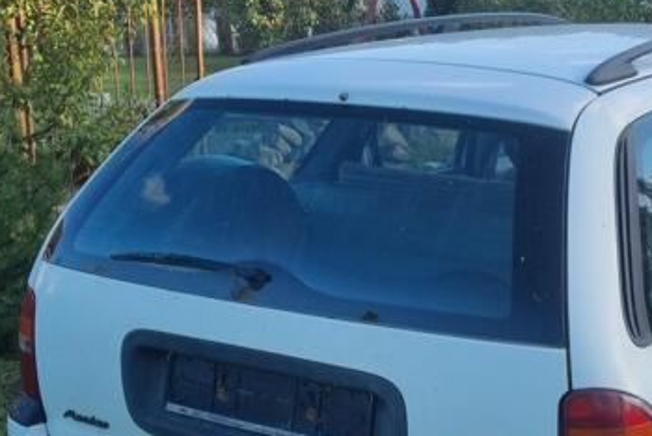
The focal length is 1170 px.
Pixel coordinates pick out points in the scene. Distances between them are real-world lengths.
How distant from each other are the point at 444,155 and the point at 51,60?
17.8ft

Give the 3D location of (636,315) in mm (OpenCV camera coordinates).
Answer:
(646, 203, 2380)

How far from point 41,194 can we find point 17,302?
0.55 metres

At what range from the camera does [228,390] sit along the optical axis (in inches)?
106

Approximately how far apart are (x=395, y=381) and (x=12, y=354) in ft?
12.7

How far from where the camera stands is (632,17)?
14378 millimetres

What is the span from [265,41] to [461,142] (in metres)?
18.5

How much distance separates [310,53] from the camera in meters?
3.53

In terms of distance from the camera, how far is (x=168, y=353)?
110 inches

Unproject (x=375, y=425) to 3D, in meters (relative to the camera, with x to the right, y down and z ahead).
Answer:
(0.10, 0.44, 2.48)

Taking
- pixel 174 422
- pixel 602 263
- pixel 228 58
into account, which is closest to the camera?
pixel 602 263

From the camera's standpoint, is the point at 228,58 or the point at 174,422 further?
the point at 228,58

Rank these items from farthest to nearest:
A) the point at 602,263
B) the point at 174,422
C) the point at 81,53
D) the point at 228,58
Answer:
1. the point at 228,58
2. the point at 81,53
3. the point at 174,422
4. the point at 602,263

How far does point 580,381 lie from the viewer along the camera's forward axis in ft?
7.41

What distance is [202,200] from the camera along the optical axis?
3.02 meters

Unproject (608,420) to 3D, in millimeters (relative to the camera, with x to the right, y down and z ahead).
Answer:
(556, 399, 2248)

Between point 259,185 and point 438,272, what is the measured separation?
65 cm

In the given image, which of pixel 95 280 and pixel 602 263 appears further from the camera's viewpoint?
pixel 95 280

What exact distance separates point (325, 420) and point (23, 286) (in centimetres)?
366

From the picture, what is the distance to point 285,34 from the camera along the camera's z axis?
20.8 meters

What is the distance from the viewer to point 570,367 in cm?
227

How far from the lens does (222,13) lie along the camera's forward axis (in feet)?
72.9
